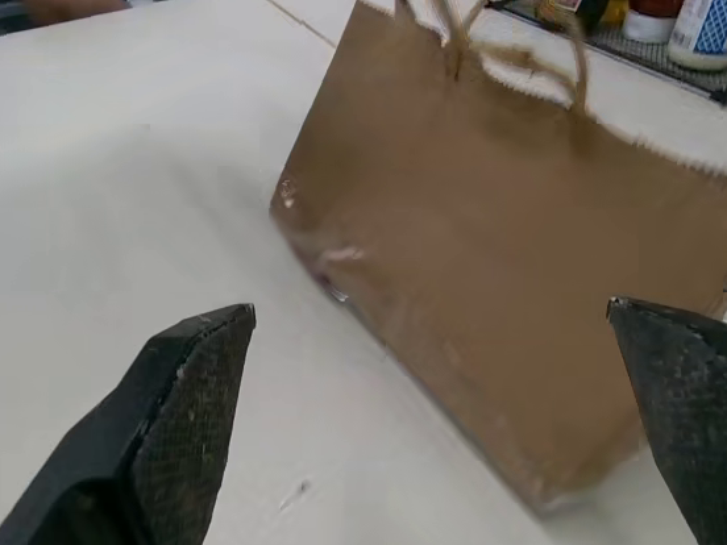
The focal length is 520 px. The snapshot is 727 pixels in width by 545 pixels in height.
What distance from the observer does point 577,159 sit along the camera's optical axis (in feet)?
0.58

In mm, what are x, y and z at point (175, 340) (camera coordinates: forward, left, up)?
(78, 28, -10)

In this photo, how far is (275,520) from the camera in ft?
0.66

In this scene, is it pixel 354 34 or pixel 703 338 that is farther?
pixel 354 34

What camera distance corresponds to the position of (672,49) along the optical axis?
1.475ft

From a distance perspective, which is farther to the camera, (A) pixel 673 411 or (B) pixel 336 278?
(B) pixel 336 278

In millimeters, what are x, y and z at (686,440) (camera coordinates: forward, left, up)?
(76, -49, -25)

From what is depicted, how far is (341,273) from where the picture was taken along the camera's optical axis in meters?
0.27

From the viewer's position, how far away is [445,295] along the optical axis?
0.22m

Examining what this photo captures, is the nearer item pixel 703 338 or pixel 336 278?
pixel 703 338

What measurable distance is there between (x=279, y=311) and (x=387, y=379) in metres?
0.07

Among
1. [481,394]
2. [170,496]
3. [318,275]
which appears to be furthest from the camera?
[318,275]

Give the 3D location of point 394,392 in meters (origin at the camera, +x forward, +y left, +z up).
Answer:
(0.237, -0.014, -0.055)

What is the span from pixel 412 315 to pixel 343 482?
0.08m

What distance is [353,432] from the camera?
0.23 meters

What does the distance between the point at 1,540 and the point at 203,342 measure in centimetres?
3.3

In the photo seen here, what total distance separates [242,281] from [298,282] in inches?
1.23

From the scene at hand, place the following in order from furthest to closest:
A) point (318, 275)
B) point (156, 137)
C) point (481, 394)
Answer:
point (156, 137) → point (318, 275) → point (481, 394)

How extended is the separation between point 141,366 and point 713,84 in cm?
50.4

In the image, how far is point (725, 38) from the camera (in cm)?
42.2

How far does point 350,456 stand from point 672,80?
16.76 inches

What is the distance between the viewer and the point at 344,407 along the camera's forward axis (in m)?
0.23

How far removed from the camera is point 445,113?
0.22 meters
